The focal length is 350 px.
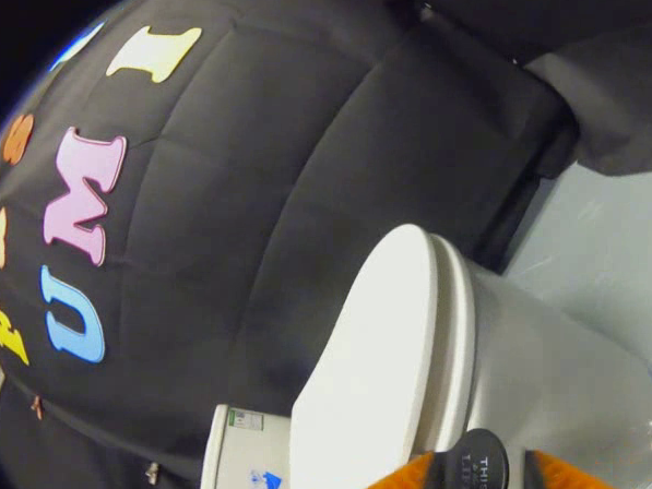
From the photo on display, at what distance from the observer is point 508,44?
621mm

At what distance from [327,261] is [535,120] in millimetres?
689

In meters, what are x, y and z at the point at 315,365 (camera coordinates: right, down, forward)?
(-0.052, 0.399, 1.003)

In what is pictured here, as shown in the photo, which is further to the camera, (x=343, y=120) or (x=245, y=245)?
(x=245, y=245)

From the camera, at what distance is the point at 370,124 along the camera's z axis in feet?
2.550

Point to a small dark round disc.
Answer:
(475, 473)

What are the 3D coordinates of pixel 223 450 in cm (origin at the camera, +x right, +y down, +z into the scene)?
(-22.7, 37.1, 49.8)

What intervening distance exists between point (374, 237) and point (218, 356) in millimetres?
598

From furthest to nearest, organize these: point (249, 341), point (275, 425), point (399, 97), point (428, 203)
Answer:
point (249, 341), point (428, 203), point (399, 97), point (275, 425)

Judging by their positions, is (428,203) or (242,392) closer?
(428,203)

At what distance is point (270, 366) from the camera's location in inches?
39.13

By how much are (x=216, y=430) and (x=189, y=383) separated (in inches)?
20.93

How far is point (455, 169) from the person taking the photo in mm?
825

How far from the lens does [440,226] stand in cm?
88.0

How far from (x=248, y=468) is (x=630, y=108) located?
1.064 m

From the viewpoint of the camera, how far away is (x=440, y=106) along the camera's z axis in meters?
0.762

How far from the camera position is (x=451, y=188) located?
842 mm

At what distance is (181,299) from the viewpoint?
904 millimetres
